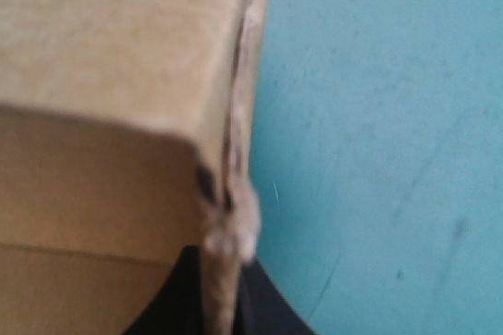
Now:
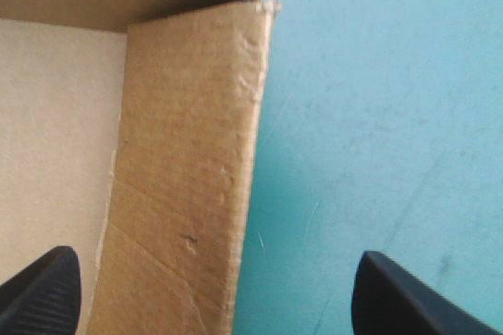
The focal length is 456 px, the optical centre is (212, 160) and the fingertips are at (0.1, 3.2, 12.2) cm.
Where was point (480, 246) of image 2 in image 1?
[495, 210]
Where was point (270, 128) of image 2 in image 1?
[293, 72]
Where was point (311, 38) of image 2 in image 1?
out of view
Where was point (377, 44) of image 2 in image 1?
out of view
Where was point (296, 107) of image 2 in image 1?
[321, 52]
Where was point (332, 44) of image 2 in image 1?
out of view
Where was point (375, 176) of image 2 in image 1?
[396, 129]
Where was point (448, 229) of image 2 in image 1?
[465, 190]
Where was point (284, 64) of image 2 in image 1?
[312, 3]
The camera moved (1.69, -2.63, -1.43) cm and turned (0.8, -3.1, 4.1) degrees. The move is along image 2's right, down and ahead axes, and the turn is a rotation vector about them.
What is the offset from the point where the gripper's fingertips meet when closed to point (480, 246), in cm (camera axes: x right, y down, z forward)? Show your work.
Same point in image 1: (495, 210)
Lens distortion: small
Corrected for the turn = (495, 210) rotated by (-0.8, 3.1, -4.1) degrees = (534, 196)
Shift in x = 534 − 480 = 54 px
Pixels from centre = 534 − 212 = 322 px
Depth = (focal length × move right − pixels from centre × move ahead) / shift = (456 × 1.69 − 322 × (-1.43)) / 54 = (770.64 − (-460.46)) / 54 = 1231.1 / 54 = 22.8 cm
Right of the camera ≈ 13.2 cm
Down from the camera ≈ 4.2 cm
From the fingertips = (right, down, depth) − fingertips = (13.2, 4.2, 22.8) − (0.1, 3.2, 12.2) = (13.1, 1.0, 10.6) cm
If I closed now, would that point be between the fingertips? no
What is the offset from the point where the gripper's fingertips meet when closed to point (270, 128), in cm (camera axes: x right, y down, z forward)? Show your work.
Same point in image 1: (293, 72)
Lens distortion: small
Corrected for the turn = (293, 72) rotated by (-0.8, 3.1, -4.1) degrees = (312, 71)
Shift in y = 71 − 128 = -57 px
Pixels from centre = 71 − 160 = -89 px
Depth = (focal length × move down − pixels from centre × move ahead) / shift = (456 × (-2.63) − (-89) × (-1.43)) / (-57) = (-1199.28 − 127.27) / (-57) = -1326.55 / (-57) = 23.3 cm
Right of the camera = (x − centre x) × depth / focal length = (270 − 212) × 23.3 / 456 = 3.0 cm
Down from the camera = (y − centre y) × depth / focal length = (128 − 160) × 23.3 / 456 = -1.6 cm
From the fingertips = (right, down, depth) − fingertips = (3.0, -1.6, 23.3) − (0.1, 3.2, 12.2) = (2.9, -4.8, 11.1) cm
If I closed now, would that point be between the fingertips? no
